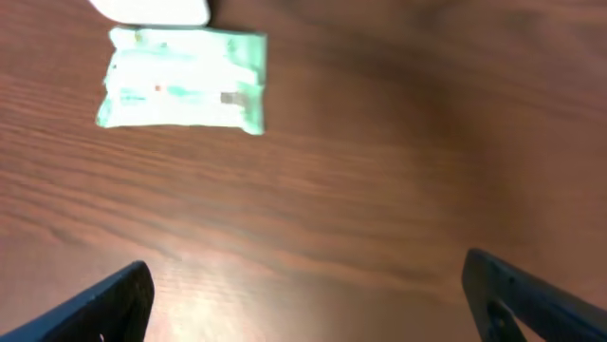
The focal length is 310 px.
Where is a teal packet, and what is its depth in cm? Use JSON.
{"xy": [186, 76], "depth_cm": 26.8}
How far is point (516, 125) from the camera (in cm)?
30.8
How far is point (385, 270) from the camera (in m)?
0.296
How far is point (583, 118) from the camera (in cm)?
31.4
